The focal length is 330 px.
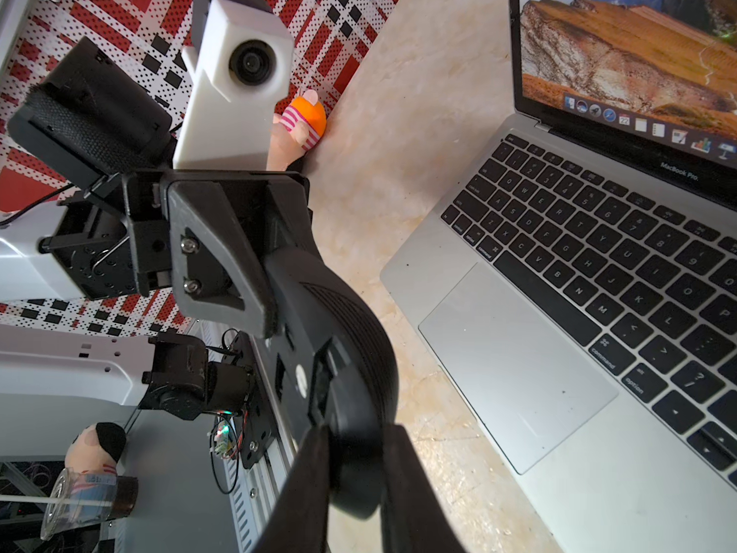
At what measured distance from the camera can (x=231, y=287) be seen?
0.175m

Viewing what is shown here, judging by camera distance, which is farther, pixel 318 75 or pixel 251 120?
pixel 318 75

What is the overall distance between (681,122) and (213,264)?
287mm

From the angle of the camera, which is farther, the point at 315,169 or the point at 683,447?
the point at 315,169

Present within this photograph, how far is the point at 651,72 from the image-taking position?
20.9 centimetres

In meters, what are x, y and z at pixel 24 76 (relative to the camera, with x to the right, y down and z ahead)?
(-0.478, -0.258, 0.423)

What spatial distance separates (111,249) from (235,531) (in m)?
0.363

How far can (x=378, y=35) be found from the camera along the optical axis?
0.584 metres

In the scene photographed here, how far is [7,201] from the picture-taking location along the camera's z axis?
1.558ft

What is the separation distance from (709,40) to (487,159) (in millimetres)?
172

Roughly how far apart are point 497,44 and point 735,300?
13.11 inches

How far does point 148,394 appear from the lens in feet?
1.200

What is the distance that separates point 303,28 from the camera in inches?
22.62

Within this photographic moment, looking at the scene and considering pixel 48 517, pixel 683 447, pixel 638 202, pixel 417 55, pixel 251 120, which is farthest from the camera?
pixel 48 517

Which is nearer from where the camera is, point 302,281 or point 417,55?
point 302,281

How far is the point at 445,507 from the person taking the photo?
26.8 cm

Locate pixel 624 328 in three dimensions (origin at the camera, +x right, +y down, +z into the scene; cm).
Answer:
(16.6, 3.1, 22.5)

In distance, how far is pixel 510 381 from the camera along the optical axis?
26.0cm

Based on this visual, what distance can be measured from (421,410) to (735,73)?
0.285 metres

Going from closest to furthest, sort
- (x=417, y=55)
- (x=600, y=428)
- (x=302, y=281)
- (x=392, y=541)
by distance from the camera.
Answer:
(x=392, y=541), (x=302, y=281), (x=600, y=428), (x=417, y=55)

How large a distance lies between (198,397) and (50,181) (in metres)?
0.414

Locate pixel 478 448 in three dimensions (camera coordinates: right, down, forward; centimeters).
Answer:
(8.5, 12.5, 26.7)

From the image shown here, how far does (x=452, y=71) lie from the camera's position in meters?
0.424
